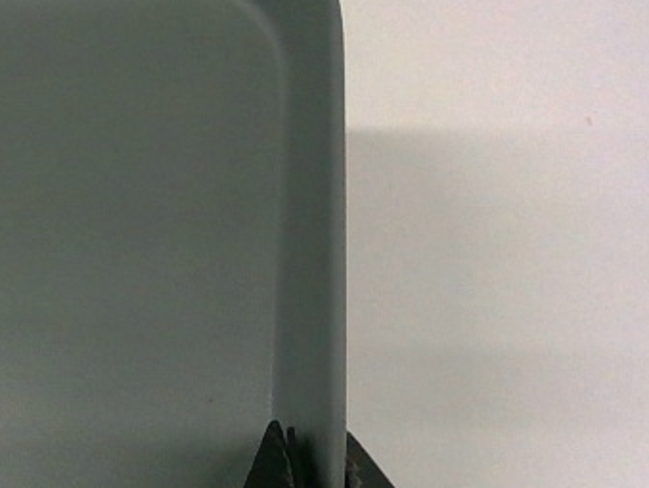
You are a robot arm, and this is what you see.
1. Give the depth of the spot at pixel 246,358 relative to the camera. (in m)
0.111 meters
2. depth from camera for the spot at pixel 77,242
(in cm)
11.5 centimeters
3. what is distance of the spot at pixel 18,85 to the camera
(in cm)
12.9 centimeters
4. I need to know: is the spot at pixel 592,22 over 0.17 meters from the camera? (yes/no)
yes
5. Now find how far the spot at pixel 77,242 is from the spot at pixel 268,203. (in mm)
31 millimeters
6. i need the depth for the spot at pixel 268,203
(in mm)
123 millimeters
